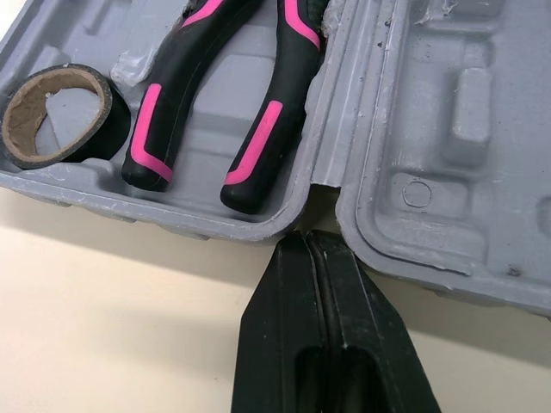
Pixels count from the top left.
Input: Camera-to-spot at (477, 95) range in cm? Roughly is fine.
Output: Approx. 9 cm
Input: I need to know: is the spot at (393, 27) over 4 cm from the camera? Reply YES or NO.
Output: YES
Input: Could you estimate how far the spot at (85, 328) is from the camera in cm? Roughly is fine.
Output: Approx. 10 cm
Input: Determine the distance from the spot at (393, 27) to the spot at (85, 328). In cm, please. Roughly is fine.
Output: Approx. 13 cm
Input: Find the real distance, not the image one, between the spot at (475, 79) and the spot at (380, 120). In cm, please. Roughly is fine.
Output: Approx. 3 cm
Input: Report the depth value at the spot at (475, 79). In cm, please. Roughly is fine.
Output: Approx. 9 cm
